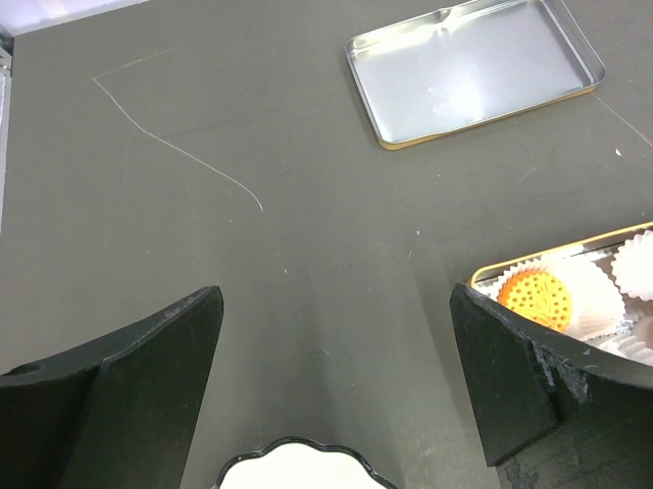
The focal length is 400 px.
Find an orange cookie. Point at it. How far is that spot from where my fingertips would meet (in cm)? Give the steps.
Where the fingertips would meet: at (334, 296), depth ~ 14.9 cm
Orange cookie: at (534, 294), depth ~ 25.4 cm
Forward = object depth - fingertip depth = 25.4 - 14.9 = 10.5 cm
Right of the fingertips ~ 12.9 cm
Down from the fingertips ~ 1.3 cm
Total distance = sqrt(forward**2 + right**2 + down**2) = sqrt(10.5**2 + 12.9**2 + 1.3**2) = 16.7 cm
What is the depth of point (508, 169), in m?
0.31
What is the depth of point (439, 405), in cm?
26.5
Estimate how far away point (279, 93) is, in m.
0.36
